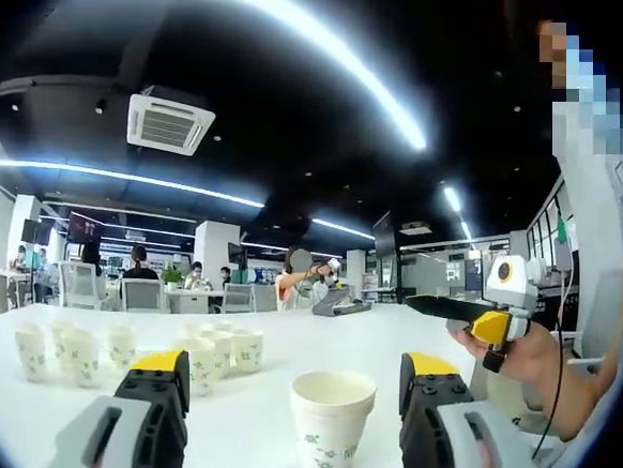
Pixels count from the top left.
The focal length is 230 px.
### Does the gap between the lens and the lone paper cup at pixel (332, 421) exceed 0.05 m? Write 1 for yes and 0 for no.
1

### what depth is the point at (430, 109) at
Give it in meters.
Roughly 1.99 m.

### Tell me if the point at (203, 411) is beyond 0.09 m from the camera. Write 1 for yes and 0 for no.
1

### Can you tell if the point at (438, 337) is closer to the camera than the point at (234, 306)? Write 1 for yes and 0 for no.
1

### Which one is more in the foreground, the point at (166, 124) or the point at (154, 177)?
It's the point at (166, 124).

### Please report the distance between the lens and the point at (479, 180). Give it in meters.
3.20 m.

